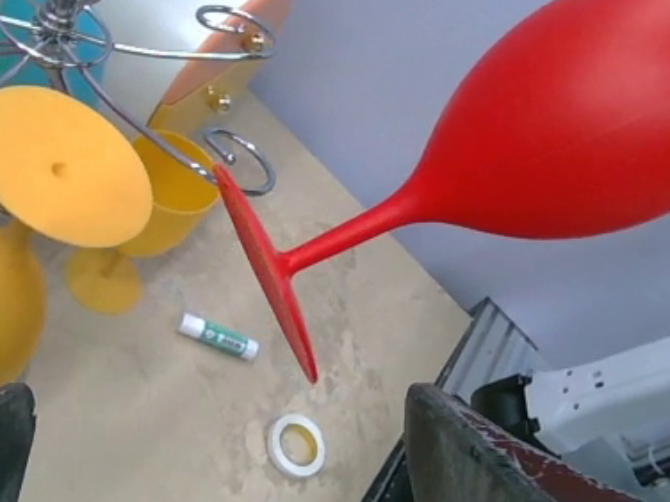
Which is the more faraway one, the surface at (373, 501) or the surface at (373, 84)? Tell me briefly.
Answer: It would be the surface at (373, 84).
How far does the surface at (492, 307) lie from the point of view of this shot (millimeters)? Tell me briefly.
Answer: The depth is 978 millimeters.
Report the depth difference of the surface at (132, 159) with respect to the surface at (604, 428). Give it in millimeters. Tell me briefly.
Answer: My estimate is -337 millimeters.
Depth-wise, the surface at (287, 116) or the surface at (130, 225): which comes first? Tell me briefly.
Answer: Going with the surface at (130, 225).
